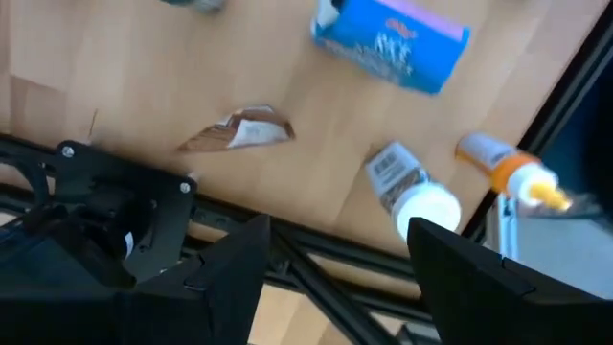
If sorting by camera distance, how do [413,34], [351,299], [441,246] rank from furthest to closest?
[351,299]
[413,34]
[441,246]

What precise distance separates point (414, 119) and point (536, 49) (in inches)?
4.82

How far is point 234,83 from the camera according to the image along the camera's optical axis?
281 millimetres

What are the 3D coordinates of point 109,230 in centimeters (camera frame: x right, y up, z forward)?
(-15.5, -4.3, 23.9)

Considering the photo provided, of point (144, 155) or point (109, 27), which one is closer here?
point (109, 27)

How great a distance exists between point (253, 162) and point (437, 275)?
0.808ft

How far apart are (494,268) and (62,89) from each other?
0.352m

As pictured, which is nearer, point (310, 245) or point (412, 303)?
point (310, 245)

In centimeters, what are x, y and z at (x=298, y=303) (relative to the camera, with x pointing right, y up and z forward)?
(-1.3, -15.7, 38.1)

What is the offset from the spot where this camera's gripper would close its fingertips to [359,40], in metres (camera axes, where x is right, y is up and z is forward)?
(0.014, 0.085, 0.041)

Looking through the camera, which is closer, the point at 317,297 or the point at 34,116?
the point at 317,297

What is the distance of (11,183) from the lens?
307 mm

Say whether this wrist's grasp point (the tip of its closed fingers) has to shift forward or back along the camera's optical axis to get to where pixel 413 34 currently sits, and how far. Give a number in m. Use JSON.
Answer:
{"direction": "forward", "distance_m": 0.038}

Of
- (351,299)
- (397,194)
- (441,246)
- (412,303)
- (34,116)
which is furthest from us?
(412,303)

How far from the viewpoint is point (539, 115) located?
0.302 metres

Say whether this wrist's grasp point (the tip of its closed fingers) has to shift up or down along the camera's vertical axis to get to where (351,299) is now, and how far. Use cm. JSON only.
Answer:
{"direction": "down", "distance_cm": 8.4}

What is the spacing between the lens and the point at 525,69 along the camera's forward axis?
283mm

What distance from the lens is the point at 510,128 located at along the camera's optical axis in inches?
11.99

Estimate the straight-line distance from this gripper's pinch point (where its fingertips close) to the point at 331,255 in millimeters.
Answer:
233

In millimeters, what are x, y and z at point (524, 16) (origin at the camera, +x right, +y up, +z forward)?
(186, 138, 266)

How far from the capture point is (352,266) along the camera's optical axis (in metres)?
0.359

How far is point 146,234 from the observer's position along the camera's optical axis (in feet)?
0.958

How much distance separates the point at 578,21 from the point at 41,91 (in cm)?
48.3

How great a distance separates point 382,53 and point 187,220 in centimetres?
24.2

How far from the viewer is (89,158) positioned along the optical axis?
10.97 inches

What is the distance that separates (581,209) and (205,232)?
2.183ft

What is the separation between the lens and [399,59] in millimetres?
154
